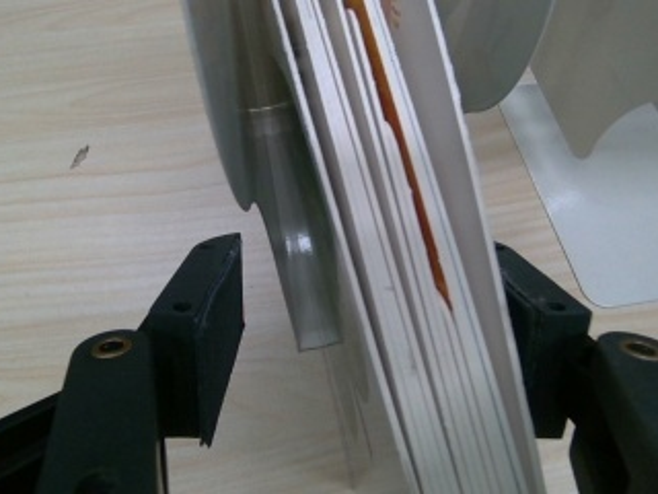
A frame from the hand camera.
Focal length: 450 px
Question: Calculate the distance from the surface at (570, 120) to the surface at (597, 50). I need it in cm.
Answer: 3.4 centimeters

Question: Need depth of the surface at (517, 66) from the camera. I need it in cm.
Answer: 12.0 centimeters

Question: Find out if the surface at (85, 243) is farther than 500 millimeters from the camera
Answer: Nope

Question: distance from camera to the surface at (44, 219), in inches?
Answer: 8.7 inches

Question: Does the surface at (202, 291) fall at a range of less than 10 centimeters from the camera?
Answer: Yep

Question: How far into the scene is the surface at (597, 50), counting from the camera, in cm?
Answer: 19.5 centimeters

